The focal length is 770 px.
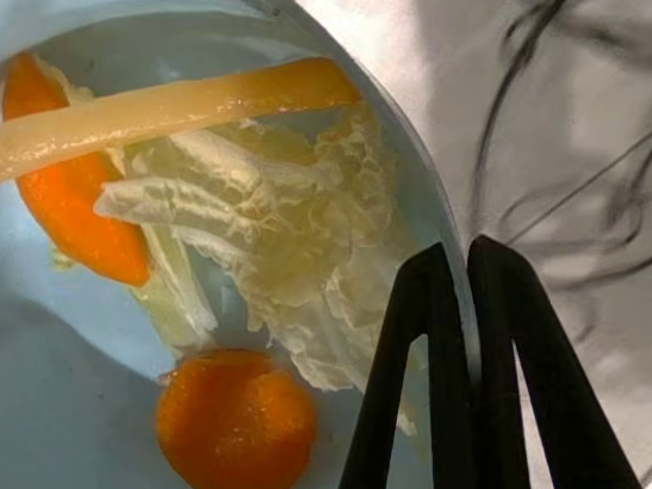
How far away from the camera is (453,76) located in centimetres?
54.3

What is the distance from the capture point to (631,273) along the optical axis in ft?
2.129

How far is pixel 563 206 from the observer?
1.996ft

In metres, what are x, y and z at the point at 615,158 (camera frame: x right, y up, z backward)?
(0.225, 0.067, -0.581)

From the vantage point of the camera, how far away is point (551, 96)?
1.806 ft

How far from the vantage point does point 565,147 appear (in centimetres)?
57.6

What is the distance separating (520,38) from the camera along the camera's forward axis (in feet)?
1.725

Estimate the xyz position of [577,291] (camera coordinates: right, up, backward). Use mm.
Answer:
(223, -42, -660)

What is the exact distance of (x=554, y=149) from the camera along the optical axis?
57.7cm

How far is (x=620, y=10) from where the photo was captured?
513 mm

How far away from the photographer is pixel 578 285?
2.154 feet
